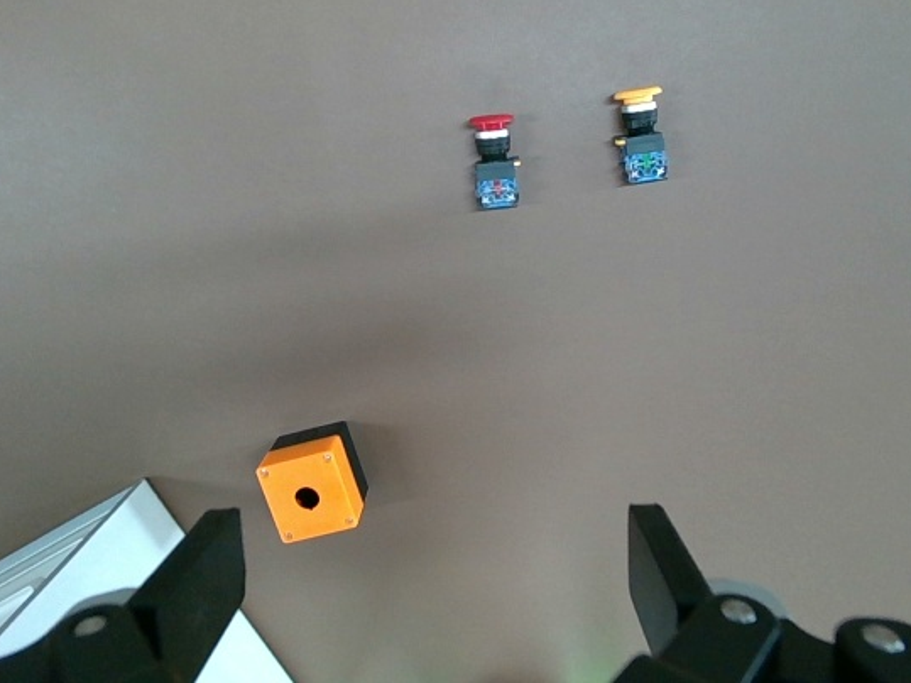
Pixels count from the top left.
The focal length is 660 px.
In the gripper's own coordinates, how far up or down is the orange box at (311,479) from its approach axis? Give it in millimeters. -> down: 163
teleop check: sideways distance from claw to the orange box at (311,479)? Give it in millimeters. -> left: 133
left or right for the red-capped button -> right
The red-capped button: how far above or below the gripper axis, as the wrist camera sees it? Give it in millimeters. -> up: 146
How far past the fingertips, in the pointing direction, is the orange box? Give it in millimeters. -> 397
